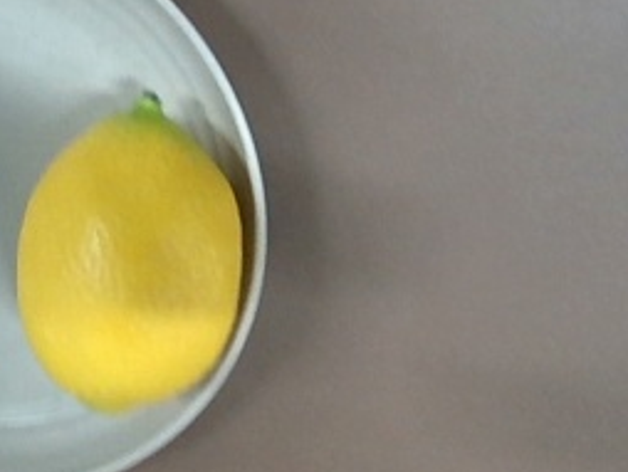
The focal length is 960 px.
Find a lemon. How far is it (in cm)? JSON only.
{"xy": [129, 248], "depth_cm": 25.4}
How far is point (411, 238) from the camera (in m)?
0.312
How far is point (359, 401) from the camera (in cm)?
33.2
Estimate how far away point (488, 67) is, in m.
0.294
